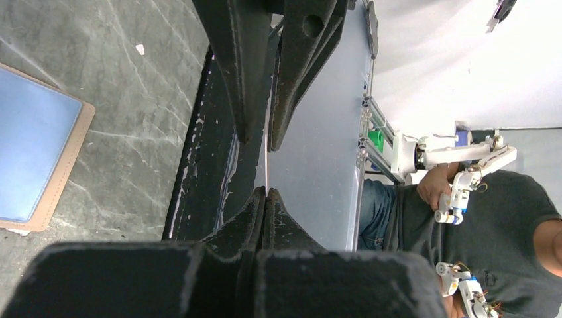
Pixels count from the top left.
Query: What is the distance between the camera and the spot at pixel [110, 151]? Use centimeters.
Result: 25.2 centimeters
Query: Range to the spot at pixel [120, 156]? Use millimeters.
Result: 260 millimeters
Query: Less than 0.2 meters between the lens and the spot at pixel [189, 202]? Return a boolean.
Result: False
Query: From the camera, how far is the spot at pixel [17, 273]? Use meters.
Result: 0.202 meters
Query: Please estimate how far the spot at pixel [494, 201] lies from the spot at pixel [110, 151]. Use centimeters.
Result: 103.0 centimeters
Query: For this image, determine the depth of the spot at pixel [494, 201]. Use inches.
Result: 34.4 inches
